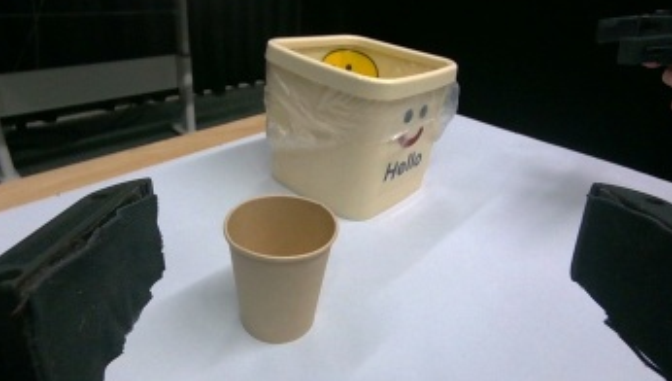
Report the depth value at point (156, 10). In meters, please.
approx. 2.036 meters

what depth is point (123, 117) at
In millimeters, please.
approx. 2205 millimeters

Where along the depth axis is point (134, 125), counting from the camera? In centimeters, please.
approx. 212.9 centimeters

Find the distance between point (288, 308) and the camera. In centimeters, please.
approx. 27.3 centimeters

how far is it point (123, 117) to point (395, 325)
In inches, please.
approx. 89.7 inches

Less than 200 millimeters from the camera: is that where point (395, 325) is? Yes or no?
no

